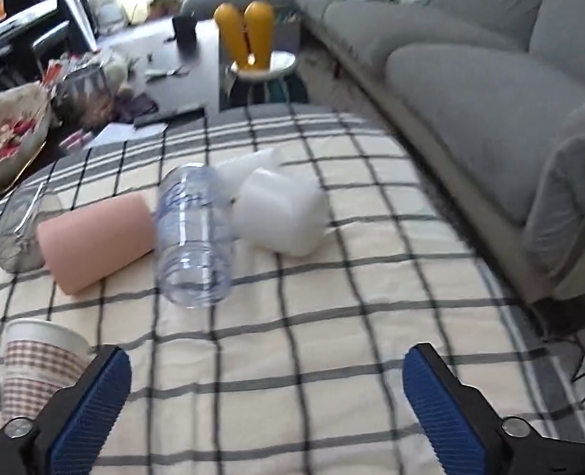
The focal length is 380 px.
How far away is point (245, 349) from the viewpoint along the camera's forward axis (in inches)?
10.97

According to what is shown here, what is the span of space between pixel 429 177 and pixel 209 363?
1025 millimetres

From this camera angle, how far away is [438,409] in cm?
8.8

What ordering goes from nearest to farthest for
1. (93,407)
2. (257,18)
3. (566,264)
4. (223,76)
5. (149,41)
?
(93,407), (566,264), (223,76), (257,18), (149,41)

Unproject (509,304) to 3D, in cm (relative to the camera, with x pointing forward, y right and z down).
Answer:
(28.6, 18.8, 5.6)

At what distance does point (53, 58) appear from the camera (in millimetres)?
2283

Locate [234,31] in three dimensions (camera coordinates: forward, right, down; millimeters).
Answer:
(1199, -195, -731)

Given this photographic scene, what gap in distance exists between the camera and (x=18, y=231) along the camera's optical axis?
0.317 meters

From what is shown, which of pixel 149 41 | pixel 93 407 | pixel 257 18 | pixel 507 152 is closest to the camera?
pixel 93 407

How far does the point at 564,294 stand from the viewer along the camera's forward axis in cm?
55.1

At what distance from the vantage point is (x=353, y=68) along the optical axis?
1.459m

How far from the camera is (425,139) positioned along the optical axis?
3.219 ft

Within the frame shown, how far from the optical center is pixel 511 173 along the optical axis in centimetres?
60.3

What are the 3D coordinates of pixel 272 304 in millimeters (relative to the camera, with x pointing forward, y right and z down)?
(307, -16, 54)

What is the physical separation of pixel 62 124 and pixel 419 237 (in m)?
0.881

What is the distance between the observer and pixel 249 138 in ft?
1.599

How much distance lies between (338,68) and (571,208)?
157.8 centimetres

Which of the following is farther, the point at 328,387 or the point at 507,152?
the point at 507,152

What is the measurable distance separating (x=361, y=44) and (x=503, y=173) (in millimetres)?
788

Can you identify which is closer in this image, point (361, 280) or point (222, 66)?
point (361, 280)

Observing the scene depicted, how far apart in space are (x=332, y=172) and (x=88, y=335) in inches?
11.94

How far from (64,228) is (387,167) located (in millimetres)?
342

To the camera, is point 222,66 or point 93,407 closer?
point 93,407
